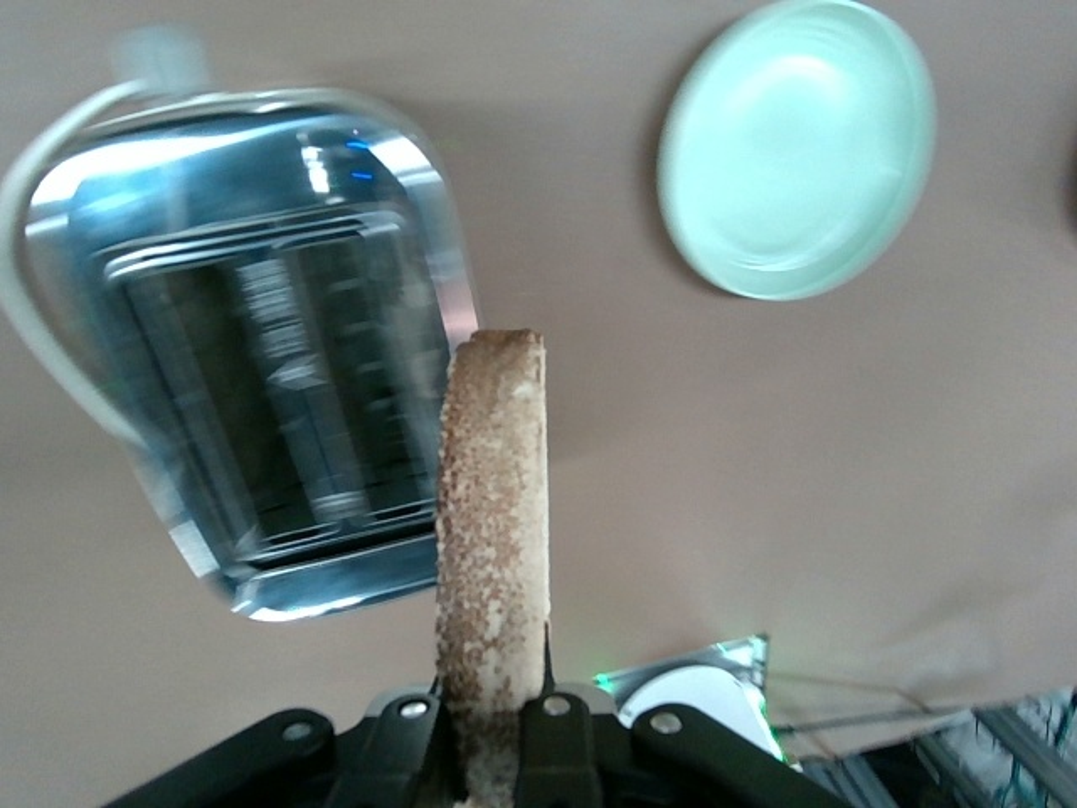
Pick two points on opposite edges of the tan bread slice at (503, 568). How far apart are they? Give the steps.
Real size ≈ 1.9 cm
Edges: (440, 568), (548, 569)
Apparent size = √((548 − 440)² + (569 − 568)²) = 108 px
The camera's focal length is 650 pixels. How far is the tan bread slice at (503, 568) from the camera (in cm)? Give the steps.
Distance from the camera = focal length × real size / apparent size = 650 × 1.9 / 108 = 11.4 cm
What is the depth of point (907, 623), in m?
0.750
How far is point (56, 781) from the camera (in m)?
0.581
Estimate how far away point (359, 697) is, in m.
0.617
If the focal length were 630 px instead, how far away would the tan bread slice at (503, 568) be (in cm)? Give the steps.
Distance from the camera = focal length × real size / apparent size = 630 × 1.9 / 108 = 11.1 cm
